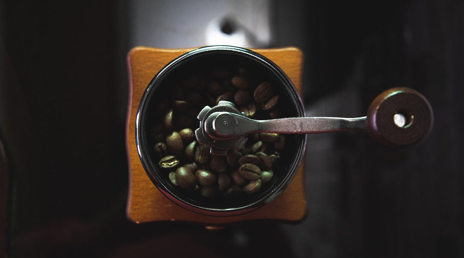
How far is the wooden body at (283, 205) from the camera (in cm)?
32.1
